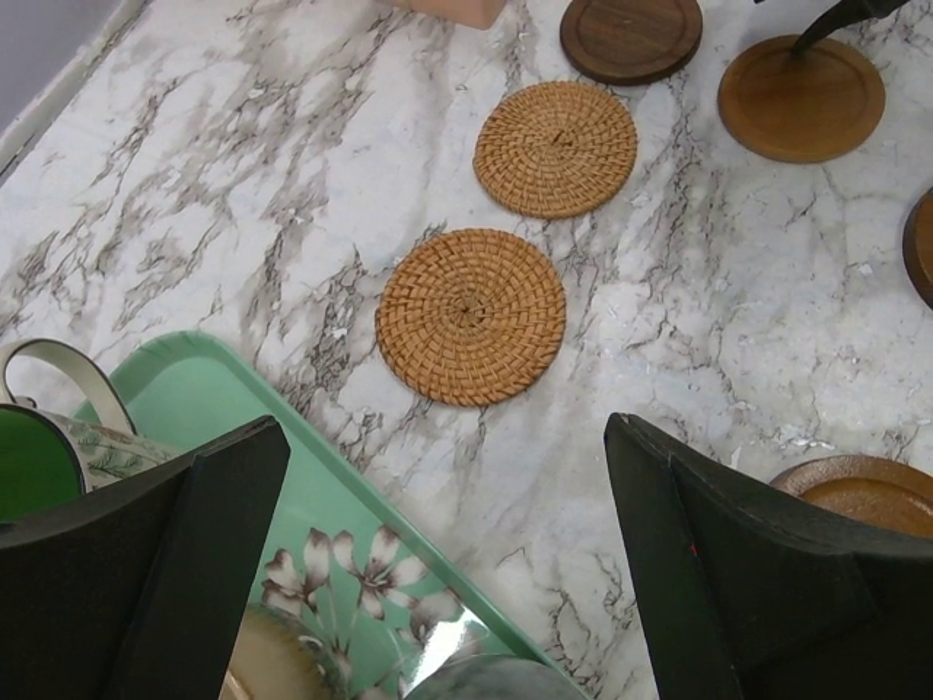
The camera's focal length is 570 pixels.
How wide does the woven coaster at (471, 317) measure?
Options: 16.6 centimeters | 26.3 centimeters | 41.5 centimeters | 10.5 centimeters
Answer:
10.5 centimeters
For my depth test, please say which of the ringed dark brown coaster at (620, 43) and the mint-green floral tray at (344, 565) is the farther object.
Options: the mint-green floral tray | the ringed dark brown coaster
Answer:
the ringed dark brown coaster
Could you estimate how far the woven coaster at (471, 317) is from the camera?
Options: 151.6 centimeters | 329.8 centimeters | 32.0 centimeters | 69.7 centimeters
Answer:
32.0 centimeters
